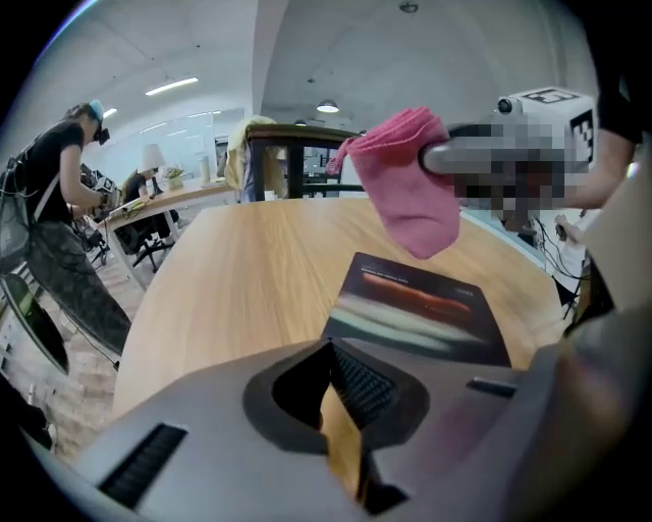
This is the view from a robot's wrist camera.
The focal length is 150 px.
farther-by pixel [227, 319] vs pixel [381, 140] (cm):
4
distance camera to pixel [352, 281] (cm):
20
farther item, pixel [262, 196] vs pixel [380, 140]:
pixel [262, 196]
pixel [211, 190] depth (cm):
66
